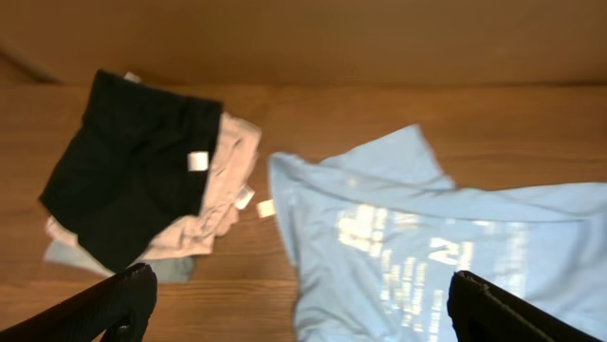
Sliding the black garment at (123, 186) over to the beige cloth at (186, 238) would move it in the image in this vertical direction: down.
Horizontal centring requires the black garment at (123, 186) to move toward the right.
